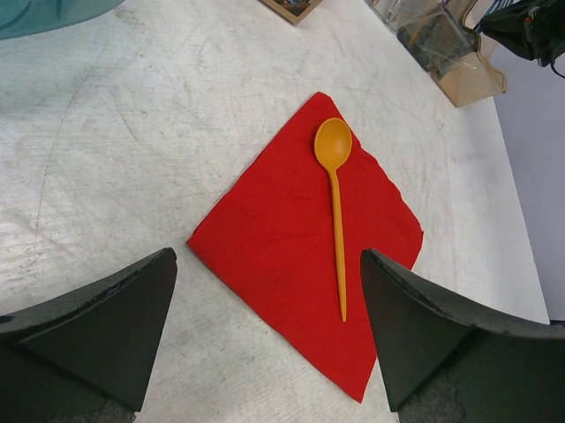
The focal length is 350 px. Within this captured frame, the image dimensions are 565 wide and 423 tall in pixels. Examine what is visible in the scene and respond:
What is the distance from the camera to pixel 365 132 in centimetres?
36.4

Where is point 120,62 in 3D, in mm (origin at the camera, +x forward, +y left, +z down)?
(218, 102, -98)

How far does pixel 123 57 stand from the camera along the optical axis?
0.220 meters

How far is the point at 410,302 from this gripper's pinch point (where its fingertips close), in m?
0.070

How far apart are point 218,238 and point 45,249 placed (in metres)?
0.099

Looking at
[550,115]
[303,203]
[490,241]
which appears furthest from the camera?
[550,115]

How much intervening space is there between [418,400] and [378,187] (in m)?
0.283

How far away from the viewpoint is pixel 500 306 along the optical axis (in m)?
0.494

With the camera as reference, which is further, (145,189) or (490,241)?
(490,241)

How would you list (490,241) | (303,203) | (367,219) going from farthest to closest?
(490,241) > (367,219) > (303,203)

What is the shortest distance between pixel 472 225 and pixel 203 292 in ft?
1.339

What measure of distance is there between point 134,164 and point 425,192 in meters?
0.333

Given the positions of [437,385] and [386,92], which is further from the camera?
[386,92]

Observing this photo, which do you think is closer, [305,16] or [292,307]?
[292,307]

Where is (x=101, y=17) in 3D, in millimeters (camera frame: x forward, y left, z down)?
(216, 112, -125)

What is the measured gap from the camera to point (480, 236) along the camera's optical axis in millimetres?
491

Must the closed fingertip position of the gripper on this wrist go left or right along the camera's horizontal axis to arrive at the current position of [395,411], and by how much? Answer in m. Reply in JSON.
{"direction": "right", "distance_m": 0.041}

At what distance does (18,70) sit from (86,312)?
0.568ft

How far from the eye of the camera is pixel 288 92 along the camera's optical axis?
304 mm

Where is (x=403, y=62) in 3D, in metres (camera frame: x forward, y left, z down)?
(0.435, -0.156, -0.194)

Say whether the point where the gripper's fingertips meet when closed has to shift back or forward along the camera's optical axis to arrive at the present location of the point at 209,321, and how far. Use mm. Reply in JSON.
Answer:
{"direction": "forward", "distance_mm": 78}

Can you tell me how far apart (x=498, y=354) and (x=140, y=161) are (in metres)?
0.210

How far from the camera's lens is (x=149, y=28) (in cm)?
23.4

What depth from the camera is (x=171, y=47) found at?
0.795ft

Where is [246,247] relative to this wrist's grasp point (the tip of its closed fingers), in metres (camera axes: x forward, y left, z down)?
(0.102, 0.019, 0.006)

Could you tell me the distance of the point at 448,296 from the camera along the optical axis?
0.300ft

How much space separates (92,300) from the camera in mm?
89
